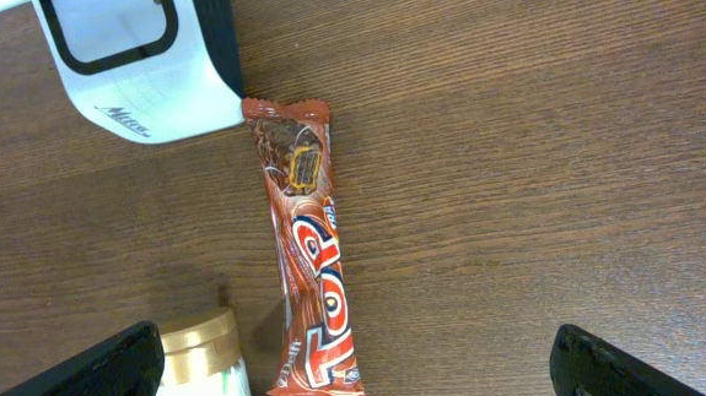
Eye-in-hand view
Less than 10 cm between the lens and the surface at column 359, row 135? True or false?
False.

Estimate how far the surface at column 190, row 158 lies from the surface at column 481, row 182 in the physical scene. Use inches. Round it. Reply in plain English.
The direct distance between the surface at column 481, row 182 and the surface at column 190, row 158 works out to 7 in.

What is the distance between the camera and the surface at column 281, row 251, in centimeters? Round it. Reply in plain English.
The surface at column 281, row 251 sits 23 cm from the camera.

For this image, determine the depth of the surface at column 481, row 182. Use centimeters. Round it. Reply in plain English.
Seen from the camera, the surface at column 481, row 182 lies at a depth of 22 cm.

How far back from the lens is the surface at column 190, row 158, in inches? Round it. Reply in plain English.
The surface at column 190, row 158 appears at a camera distance of 11 in.

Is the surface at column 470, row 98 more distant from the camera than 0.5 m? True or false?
False.

